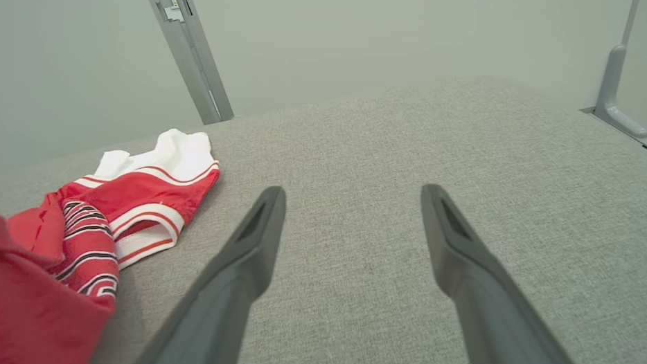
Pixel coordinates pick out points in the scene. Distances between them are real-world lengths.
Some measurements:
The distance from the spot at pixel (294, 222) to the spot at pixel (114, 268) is 123 millimetres.
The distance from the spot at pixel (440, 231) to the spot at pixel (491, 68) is 841 millimetres.
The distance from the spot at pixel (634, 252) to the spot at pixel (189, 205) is 318 millimetres.
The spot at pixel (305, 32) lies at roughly 708 millimetres from the camera.
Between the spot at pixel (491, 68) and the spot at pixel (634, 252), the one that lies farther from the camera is the spot at pixel (491, 68).
